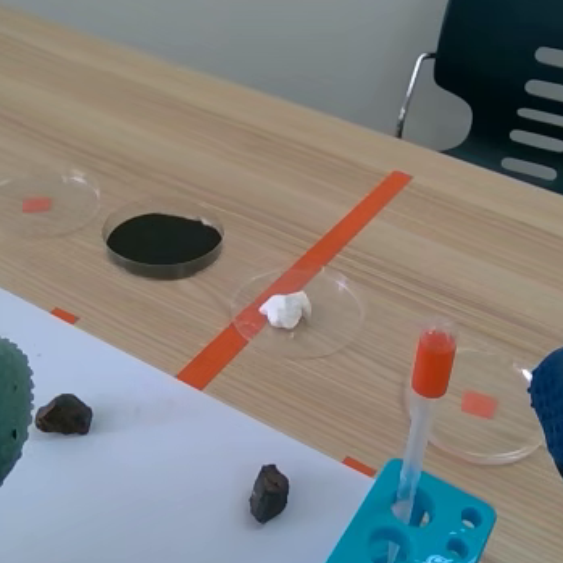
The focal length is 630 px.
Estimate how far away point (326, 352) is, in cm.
41.6
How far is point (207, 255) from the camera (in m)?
0.465
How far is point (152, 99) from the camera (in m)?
0.651
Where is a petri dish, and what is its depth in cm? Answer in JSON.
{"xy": [334, 323], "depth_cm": 43.7}
